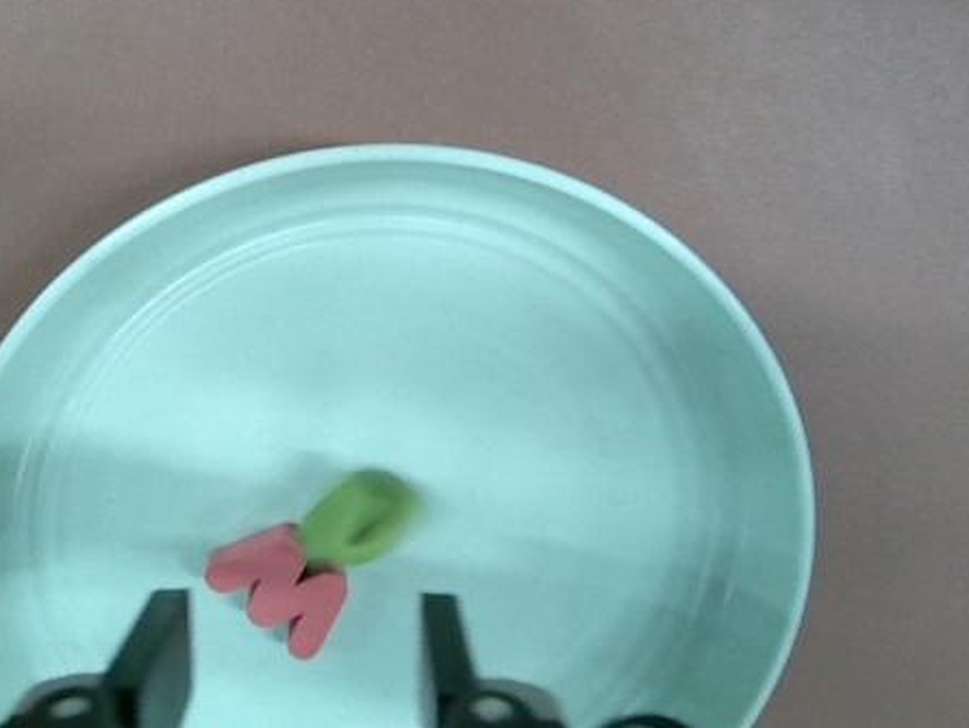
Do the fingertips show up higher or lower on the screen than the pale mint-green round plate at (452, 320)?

Lower.

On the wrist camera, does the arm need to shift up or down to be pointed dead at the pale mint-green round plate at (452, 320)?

Up.

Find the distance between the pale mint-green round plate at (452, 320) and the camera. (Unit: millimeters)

196 millimeters.

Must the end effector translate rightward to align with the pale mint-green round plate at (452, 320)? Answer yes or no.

Yes.

